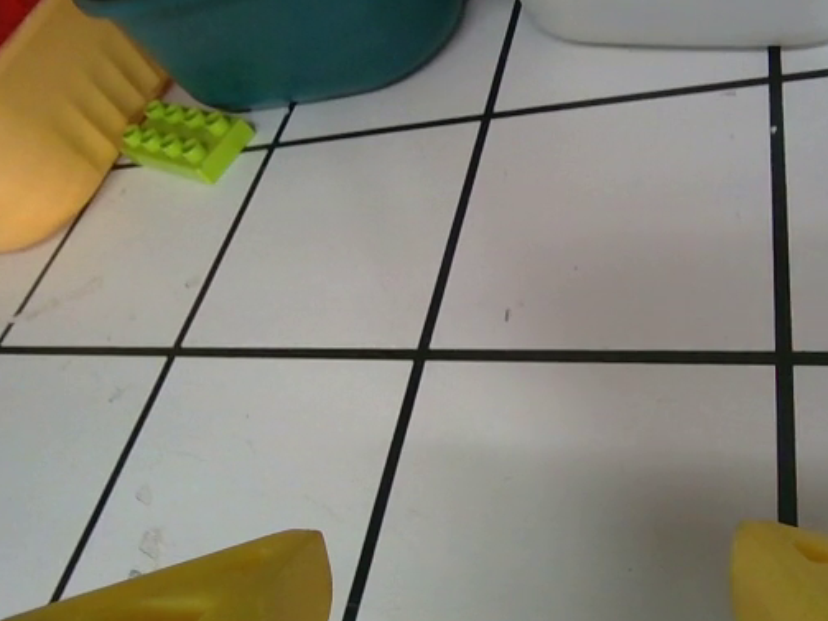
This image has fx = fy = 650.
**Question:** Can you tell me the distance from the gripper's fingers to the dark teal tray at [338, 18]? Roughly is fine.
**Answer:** 21 centimeters

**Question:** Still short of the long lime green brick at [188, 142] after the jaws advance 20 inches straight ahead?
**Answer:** no

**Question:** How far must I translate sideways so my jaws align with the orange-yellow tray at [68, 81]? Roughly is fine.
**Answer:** left 19 centimeters

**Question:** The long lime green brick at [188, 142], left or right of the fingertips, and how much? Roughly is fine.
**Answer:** left 14 centimeters

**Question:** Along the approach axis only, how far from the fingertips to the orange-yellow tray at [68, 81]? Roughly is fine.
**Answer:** 22 centimeters

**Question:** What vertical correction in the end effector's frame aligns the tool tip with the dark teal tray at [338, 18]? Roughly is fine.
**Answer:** up 7 centimeters

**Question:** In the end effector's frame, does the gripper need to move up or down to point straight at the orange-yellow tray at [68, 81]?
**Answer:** up

